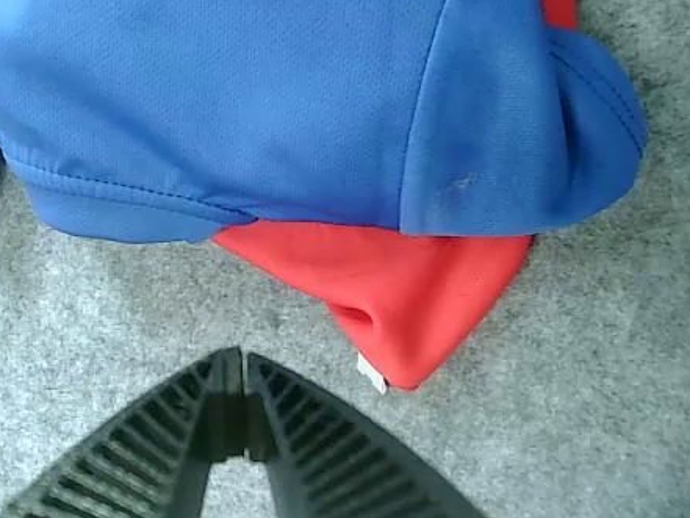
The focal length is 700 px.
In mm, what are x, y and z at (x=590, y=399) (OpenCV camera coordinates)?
(83, 48, 251)

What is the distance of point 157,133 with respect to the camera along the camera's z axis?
211 millimetres

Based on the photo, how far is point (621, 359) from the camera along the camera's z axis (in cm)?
24.9

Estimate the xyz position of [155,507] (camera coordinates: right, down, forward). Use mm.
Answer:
(-23, 31, 87)

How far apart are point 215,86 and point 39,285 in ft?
0.51

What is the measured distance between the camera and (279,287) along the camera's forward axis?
0.28 metres

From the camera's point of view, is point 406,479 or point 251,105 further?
point 251,105

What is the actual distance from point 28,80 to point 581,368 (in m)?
0.20

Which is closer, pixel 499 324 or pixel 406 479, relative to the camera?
pixel 406 479

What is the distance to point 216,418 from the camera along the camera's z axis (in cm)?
11.5

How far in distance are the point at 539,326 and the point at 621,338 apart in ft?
0.09

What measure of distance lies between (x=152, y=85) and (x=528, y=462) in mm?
179

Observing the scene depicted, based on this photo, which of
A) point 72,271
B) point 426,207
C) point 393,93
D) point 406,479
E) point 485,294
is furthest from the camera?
point 72,271

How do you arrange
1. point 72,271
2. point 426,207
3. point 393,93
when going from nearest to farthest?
point 393,93
point 426,207
point 72,271

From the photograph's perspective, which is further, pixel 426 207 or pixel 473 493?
pixel 473 493

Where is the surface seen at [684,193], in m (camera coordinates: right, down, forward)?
(0.111, -0.022, 0.243)

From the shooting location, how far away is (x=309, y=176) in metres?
0.21

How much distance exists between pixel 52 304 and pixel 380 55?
19.3cm

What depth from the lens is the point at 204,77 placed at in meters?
0.20

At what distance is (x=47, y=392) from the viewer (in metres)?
0.30

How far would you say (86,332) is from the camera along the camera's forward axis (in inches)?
11.74

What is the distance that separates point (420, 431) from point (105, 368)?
135 millimetres

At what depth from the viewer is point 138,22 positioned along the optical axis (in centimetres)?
19.7
